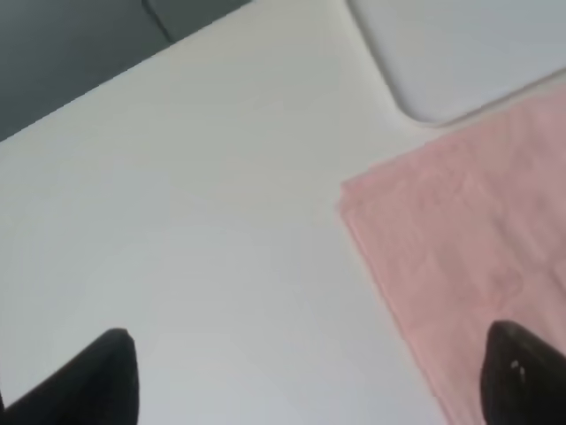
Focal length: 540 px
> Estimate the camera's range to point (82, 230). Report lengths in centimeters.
The camera is separated from point (82, 230) by 47.0 centimeters.
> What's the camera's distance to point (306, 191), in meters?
The z-distance from the camera to point (306, 191) is 0.429 meters.
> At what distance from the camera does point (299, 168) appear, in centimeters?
Seen from the camera, point (299, 168) lies at a depth of 43.7 centimeters.
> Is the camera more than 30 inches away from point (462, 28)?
nope
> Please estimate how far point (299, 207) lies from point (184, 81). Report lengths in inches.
The estimated distance from point (184, 81) to point (299, 207) is 6.5 inches.
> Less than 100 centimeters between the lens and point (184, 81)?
yep
